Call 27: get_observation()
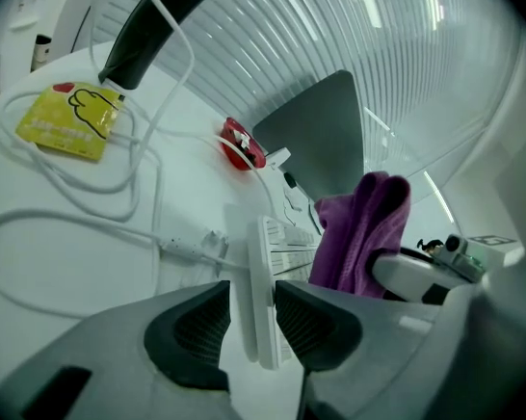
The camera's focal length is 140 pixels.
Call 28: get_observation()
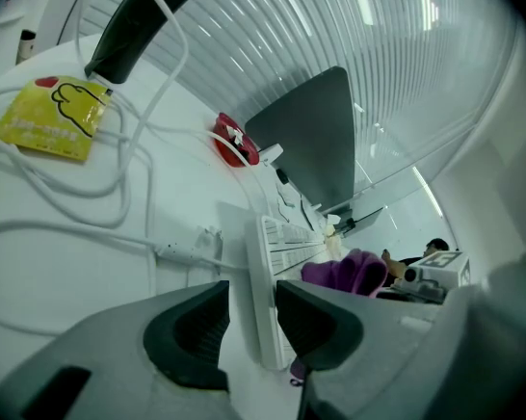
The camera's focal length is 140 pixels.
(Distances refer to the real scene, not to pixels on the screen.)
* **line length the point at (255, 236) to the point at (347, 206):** 136.2 cm
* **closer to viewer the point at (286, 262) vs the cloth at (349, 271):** The cloth at (349, 271)
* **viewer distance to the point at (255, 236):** 11.9 cm
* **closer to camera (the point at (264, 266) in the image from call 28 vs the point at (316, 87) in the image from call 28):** The point at (264, 266) in the image from call 28
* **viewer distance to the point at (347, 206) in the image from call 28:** 123.7 cm
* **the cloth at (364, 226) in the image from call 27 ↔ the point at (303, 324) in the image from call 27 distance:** 8.1 cm
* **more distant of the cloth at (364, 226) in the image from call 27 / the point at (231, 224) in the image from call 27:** The point at (231, 224) in the image from call 27
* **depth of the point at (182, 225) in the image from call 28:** 10.1 cm
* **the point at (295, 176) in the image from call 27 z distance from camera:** 46.0 cm
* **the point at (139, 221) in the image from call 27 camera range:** 7.5 cm
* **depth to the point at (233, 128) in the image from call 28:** 21.6 cm
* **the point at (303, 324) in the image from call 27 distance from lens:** 7.4 cm
